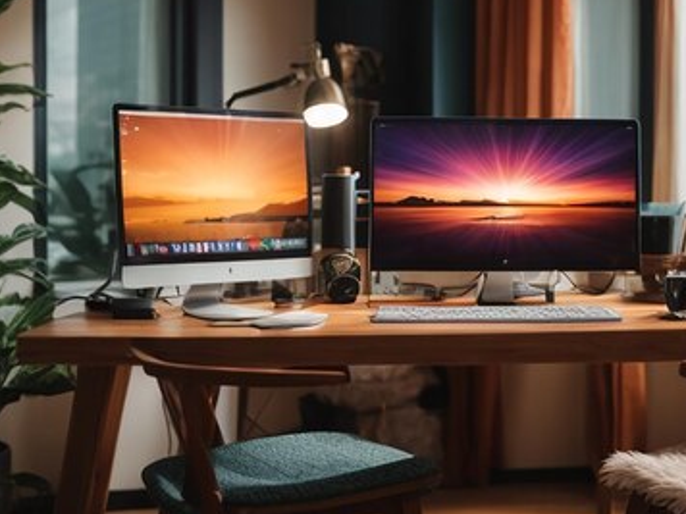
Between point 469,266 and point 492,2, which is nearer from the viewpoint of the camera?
point 469,266

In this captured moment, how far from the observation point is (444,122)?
7.41 feet

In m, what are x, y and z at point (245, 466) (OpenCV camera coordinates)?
(-0.18, 0.39, 1.80)

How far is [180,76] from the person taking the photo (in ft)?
10.7

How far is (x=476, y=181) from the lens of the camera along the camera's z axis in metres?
2.26

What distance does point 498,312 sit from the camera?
205cm

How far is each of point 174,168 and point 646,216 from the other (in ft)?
3.73

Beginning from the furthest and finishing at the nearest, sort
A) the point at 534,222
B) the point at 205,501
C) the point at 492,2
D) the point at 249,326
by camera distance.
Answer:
1. the point at 492,2
2. the point at 534,222
3. the point at 249,326
4. the point at 205,501

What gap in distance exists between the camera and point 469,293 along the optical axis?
2546 millimetres

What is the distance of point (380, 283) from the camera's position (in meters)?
2.63

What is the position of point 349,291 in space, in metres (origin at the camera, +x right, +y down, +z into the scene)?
(0.02, 0.08, 2.29)

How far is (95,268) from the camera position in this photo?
3.21 m

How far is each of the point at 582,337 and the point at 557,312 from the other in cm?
17

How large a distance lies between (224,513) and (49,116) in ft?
6.17

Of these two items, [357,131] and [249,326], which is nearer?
[249,326]

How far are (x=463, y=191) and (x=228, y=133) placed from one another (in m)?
0.57

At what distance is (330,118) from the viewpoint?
2.49 m

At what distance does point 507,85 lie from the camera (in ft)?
9.82

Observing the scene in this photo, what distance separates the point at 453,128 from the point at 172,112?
2.14 ft

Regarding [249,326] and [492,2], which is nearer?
[249,326]

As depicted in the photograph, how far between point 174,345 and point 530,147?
39.1 inches

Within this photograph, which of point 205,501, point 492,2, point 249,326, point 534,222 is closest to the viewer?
point 205,501

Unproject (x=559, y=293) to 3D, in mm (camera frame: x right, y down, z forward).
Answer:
(582, 98, 2548)
